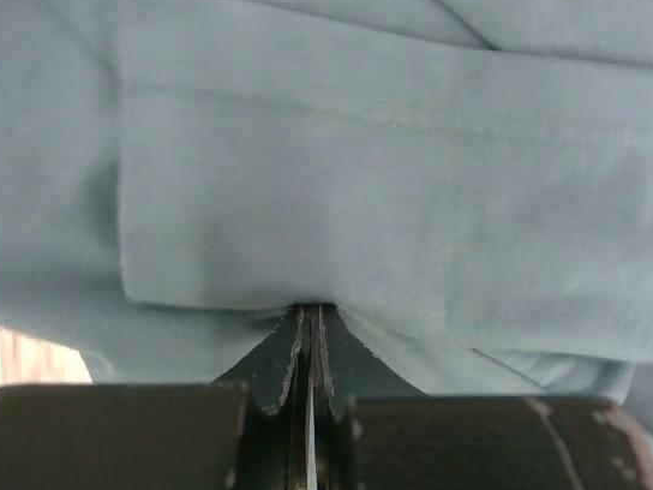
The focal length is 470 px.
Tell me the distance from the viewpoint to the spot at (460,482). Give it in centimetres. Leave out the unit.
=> 3.0
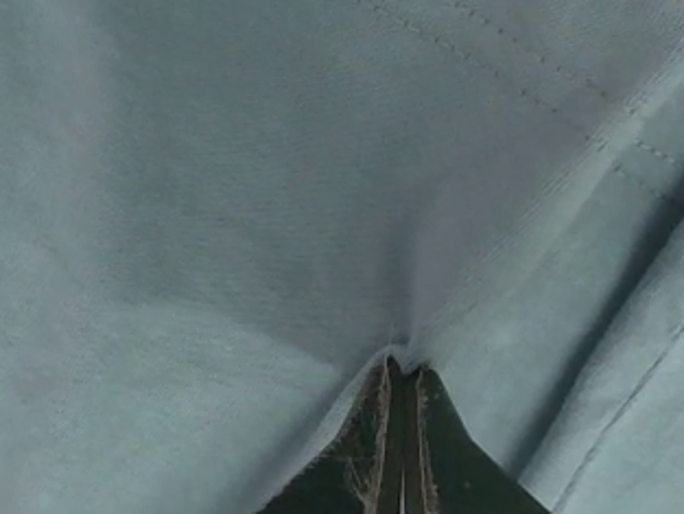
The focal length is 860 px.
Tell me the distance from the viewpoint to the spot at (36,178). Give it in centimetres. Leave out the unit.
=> 15.4
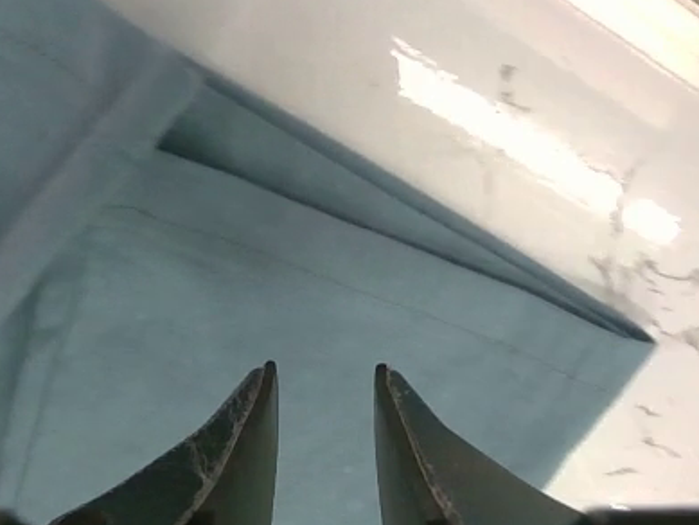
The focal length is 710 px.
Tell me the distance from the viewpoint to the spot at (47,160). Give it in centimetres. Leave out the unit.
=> 16.8
